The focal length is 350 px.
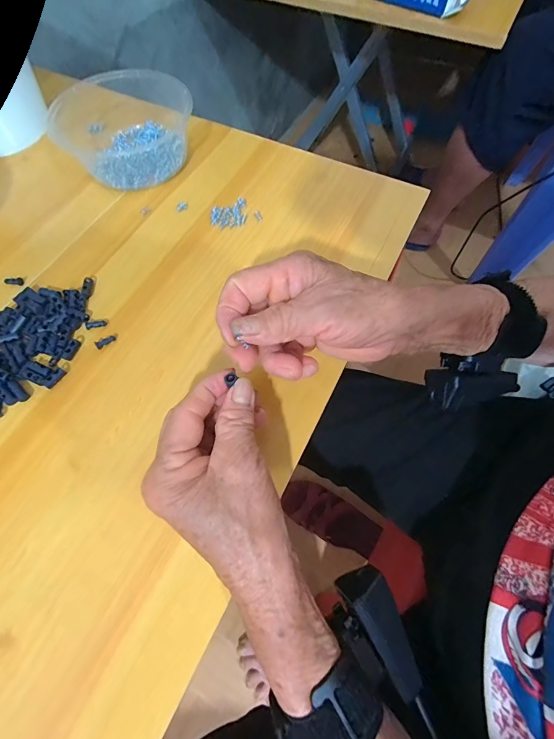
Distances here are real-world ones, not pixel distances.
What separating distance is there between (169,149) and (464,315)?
0.348 meters

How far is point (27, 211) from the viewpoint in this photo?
0.361 m

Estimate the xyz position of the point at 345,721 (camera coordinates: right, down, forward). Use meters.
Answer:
(0.034, 0.174, 0.171)

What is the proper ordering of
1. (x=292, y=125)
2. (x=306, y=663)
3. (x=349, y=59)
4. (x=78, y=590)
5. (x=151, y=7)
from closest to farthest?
(x=306, y=663) < (x=78, y=590) < (x=151, y=7) < (x=349, y=59) < (x=292, y=125)

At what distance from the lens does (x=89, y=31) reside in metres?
0.522

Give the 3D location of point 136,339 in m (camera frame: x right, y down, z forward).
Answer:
(-0.119, -0.026, 0.294)

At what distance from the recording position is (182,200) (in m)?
0.359

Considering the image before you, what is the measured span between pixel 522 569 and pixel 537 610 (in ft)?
0.070

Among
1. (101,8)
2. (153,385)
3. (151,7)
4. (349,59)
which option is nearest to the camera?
(153,385)

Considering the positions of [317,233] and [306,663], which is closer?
[306,663]

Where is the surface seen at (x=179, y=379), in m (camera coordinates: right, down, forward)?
(-0.079, 0.008, 0.280)

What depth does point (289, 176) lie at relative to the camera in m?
0.375

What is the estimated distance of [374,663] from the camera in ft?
0.664

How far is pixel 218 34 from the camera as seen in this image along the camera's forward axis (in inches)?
28.59

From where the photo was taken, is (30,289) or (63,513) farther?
(30,289)

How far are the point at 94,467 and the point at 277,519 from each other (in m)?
0.146

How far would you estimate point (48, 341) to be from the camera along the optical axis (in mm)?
287

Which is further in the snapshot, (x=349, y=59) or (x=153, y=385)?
(x=349, y=59)

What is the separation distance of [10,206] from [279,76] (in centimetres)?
89.8

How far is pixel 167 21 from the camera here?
2.018 ft

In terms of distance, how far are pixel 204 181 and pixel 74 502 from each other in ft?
1.069

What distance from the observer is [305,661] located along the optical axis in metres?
0.175

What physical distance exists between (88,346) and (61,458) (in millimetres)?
92
